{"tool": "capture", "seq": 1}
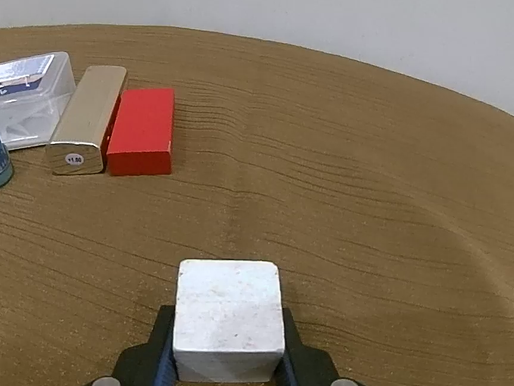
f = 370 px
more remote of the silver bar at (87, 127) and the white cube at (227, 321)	the silver bar
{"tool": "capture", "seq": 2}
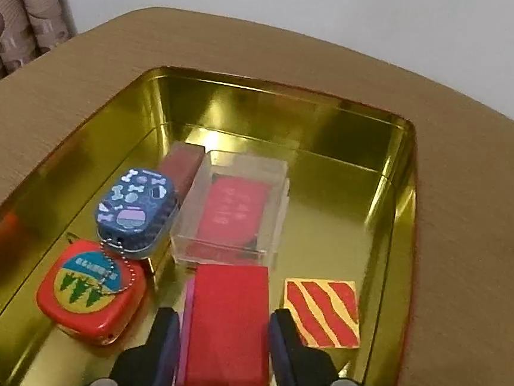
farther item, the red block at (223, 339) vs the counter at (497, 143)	the counter
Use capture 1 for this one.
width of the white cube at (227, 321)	3.0 centimeters
